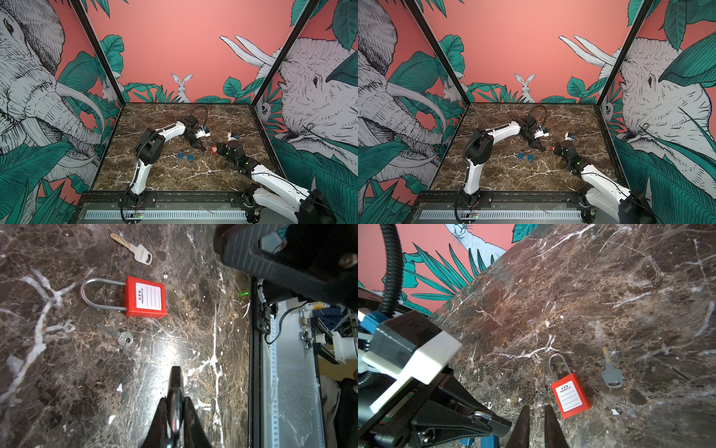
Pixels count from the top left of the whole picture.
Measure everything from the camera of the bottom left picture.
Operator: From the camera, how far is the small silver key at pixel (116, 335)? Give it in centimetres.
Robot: Roughly 14.0 cm.
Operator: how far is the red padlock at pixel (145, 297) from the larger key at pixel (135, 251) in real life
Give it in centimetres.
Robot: The distance is about 6.7 cm.
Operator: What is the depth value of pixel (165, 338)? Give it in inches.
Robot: 6.8 in, roughly.
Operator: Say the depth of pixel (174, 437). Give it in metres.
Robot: Approximately 0.068 m.
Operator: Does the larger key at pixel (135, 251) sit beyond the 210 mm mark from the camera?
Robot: nope
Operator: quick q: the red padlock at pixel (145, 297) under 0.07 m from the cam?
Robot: nope
